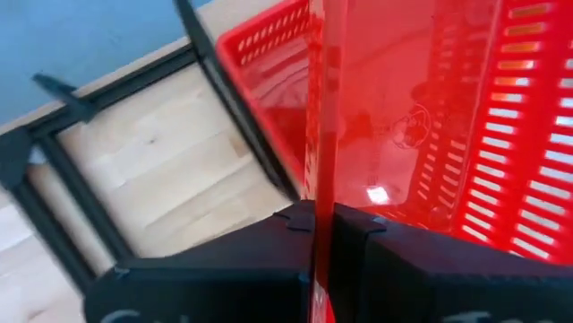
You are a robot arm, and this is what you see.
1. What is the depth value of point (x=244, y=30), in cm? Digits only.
22.0
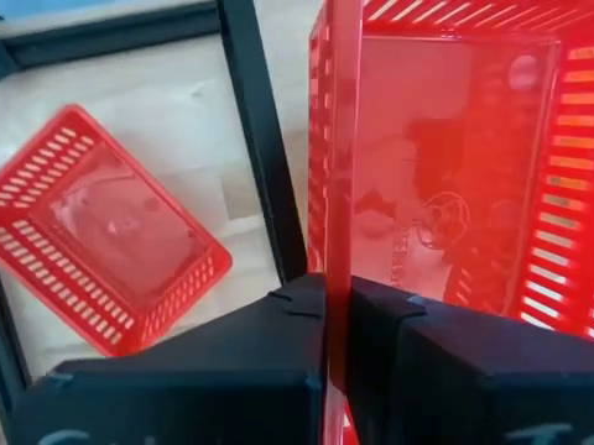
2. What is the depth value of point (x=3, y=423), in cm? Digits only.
30.8
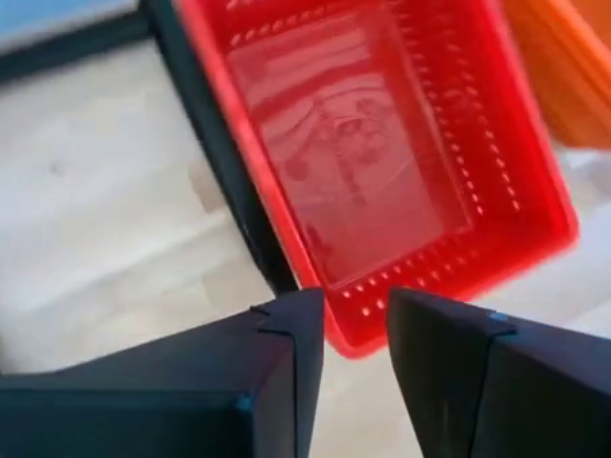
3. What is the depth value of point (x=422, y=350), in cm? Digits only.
8.3
